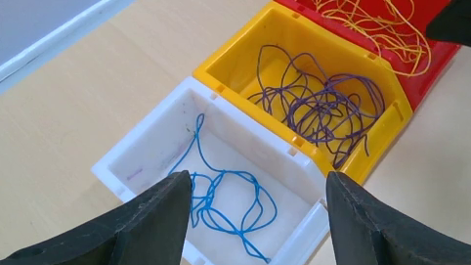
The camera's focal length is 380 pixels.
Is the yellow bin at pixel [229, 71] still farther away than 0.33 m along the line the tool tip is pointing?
No.
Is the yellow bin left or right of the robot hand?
Left.
